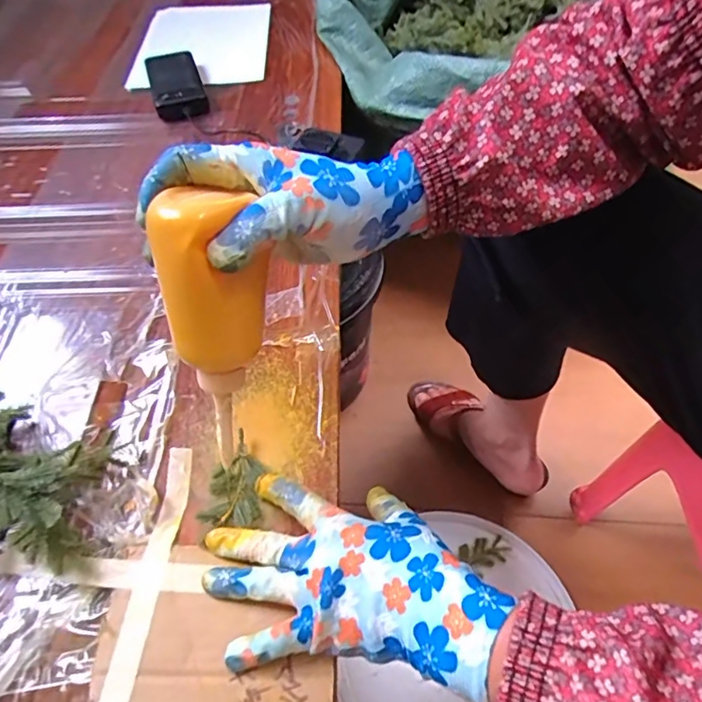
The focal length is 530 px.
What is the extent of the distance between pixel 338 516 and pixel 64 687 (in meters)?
0.198

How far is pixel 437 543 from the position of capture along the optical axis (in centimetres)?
32.7

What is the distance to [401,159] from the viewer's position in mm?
321

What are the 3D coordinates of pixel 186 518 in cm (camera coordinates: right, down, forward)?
(-12.0, 12.2, 38.7)

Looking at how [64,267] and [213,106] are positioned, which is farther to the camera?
[213,106]

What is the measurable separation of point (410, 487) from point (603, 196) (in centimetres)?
53.6

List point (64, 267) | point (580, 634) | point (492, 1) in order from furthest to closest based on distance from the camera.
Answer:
point (492, 1) > point (64, 267) > point (580, 634)

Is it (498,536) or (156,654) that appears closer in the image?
(156,654)

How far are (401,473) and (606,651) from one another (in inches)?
21.83

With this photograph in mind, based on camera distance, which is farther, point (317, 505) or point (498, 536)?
point (498, 536)

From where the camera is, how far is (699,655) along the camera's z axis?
0.247 m

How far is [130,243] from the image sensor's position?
576mm

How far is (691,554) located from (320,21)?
0.922 m

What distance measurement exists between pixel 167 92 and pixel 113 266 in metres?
0.319

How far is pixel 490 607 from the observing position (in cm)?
28.2

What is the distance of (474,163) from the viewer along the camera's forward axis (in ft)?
1.024

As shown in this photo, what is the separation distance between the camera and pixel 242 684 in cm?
32.2

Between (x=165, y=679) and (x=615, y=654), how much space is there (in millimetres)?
257

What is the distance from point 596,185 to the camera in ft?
1.121

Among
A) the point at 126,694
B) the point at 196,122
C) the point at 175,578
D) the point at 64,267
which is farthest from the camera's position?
the point at 196,122

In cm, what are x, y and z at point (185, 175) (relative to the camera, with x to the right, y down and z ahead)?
(-9.2, -9.8, 29.5)

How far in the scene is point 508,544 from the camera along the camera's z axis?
0.677m

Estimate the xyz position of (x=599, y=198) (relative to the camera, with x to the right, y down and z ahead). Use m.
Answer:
(0.162, -0.099, 0.345)
